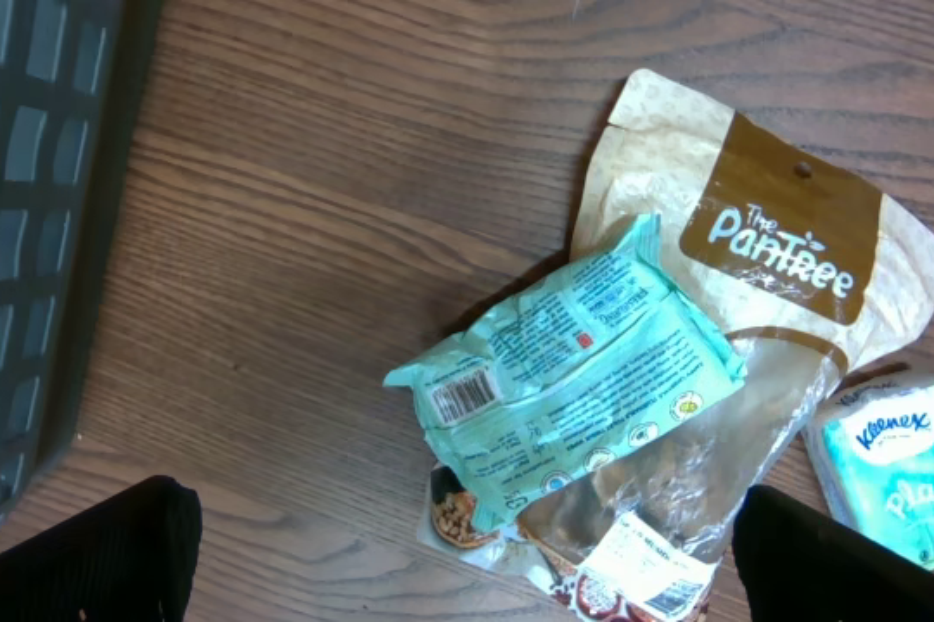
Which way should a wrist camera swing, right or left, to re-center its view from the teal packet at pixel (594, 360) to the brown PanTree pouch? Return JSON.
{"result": "right"}
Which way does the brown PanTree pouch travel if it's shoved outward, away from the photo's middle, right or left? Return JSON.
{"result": "right"}
